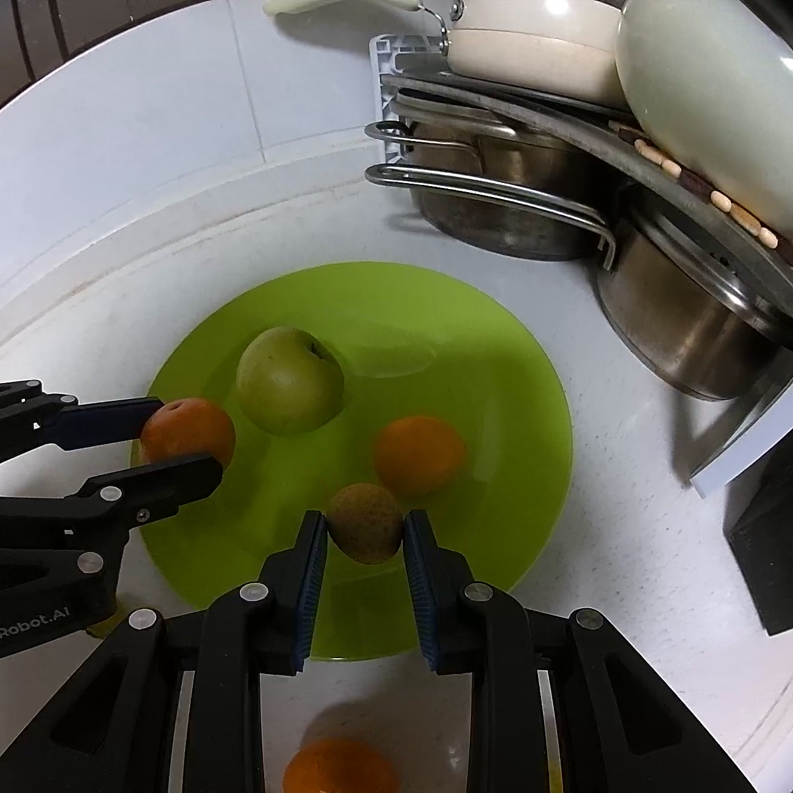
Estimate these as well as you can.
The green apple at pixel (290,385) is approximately 5 centimeters in width.
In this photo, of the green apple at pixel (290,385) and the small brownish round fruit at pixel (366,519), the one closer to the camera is the small brownish round fruit.
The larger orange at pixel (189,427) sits 14 centimeters from the camera.
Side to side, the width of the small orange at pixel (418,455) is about 4 centimeters.
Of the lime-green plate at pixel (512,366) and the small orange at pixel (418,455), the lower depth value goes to the small orange.
